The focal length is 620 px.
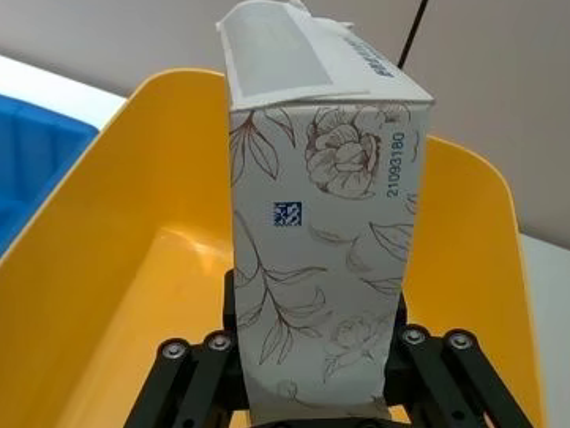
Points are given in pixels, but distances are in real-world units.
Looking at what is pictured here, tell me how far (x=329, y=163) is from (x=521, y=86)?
33.4cm

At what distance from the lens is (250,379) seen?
13.9 centimetres

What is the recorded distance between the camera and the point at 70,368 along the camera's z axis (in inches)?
11.41

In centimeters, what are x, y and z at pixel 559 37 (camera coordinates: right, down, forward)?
(16.7, -10.8, 37.6)

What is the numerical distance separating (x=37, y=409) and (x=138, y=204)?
11.6cm

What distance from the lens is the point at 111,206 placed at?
0.292 meters

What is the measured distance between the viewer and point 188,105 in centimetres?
31.2

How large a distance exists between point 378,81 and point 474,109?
332 millimetres

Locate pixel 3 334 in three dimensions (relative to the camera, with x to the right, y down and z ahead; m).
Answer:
(-0.096, 0.041, 0.211)

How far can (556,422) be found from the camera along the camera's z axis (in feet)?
1.202

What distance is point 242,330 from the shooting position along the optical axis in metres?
0.132

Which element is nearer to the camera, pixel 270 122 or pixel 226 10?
pixel 270 122

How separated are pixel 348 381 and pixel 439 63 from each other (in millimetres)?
314

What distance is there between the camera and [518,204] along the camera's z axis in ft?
1.531

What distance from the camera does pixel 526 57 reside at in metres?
0.389

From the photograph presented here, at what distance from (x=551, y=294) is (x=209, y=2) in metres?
0.316

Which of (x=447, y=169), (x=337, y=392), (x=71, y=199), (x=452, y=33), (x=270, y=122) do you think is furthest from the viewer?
(x=452, y=33)

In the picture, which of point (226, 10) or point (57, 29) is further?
point (57, 29)

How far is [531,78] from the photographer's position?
0.398 metres

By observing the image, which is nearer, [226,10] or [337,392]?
[337,392]

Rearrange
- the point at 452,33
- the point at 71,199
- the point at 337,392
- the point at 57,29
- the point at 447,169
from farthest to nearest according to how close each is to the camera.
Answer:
1. the point at 57,29
2. the point at 452,33
3. the point at 447,169
4. the point at 71,199
5. the point at 337,392

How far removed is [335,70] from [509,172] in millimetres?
365

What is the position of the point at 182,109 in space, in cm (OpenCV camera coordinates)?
(-5.2, -5.3, 31.4)
